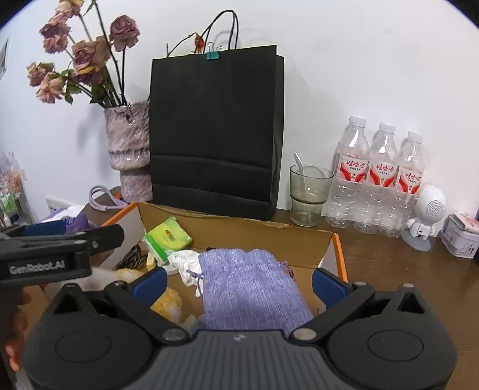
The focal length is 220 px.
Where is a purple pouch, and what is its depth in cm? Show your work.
Pixel: (251, 288)
Opposite edges: (203, 290), (300, 292)
Span in the image = √((300 − 203)² + (292 − 290)²) = 97 px
Actual span ≈ 9.3 cm
Distance = focal length × actual span / span in the image = 220 × 9.3 / 97 = 21.1 cm
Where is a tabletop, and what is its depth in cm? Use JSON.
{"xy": [404, 270], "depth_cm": 31.8}
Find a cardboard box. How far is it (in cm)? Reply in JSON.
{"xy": [269, 236], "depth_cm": 32.0}
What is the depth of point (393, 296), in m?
0.070
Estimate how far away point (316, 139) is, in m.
0.421
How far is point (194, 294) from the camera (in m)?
0.283
